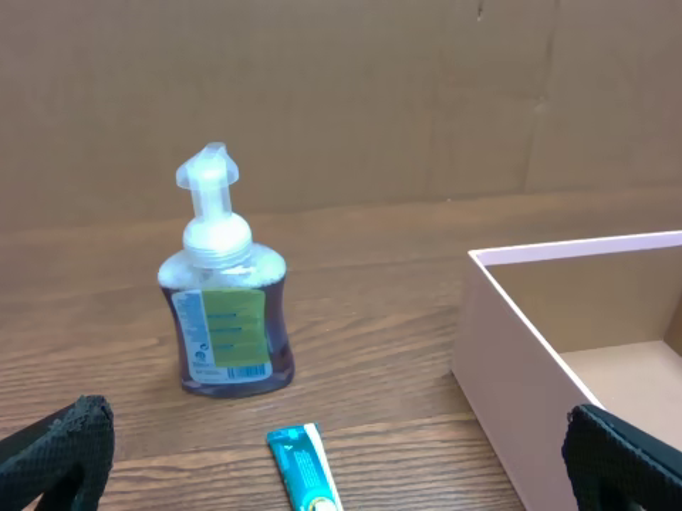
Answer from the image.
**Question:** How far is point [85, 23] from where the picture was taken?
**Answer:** That's 481 mm.

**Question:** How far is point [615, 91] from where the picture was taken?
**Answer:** That's 616 mm.

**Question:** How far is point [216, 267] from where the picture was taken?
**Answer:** That's 277 mm.

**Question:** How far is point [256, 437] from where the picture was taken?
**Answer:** That's 300 mm.

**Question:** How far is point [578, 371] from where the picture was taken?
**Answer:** That's 346 mm.

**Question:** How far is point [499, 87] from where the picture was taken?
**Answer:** That's 588 mm.

